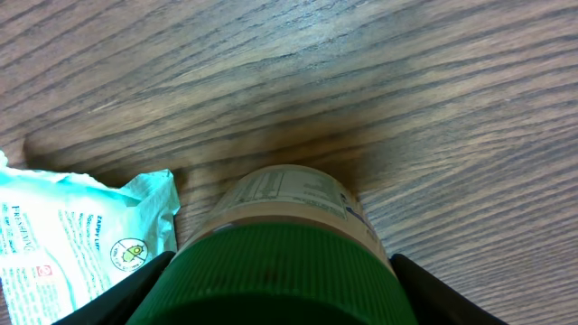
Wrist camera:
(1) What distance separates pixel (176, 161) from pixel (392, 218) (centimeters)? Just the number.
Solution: 9.8
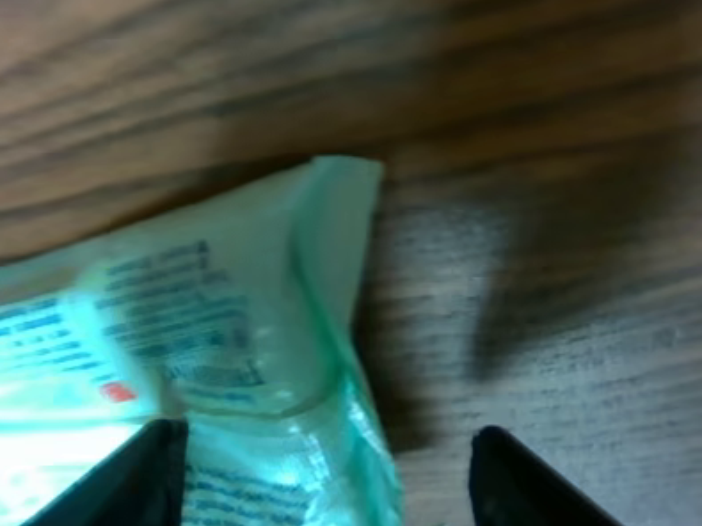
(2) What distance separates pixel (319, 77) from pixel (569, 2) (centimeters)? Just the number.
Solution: 3.4
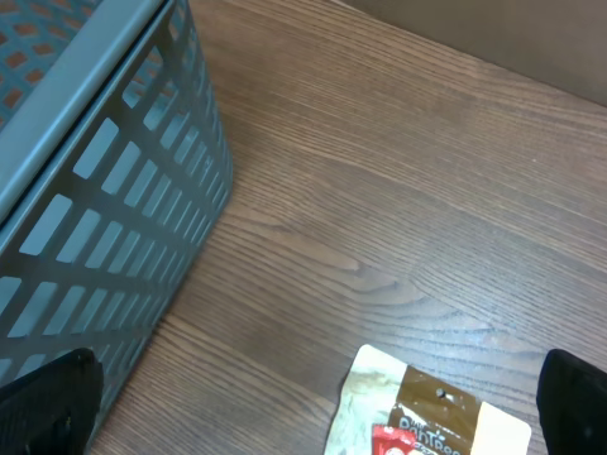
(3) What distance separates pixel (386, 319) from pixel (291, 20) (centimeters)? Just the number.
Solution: 34.3
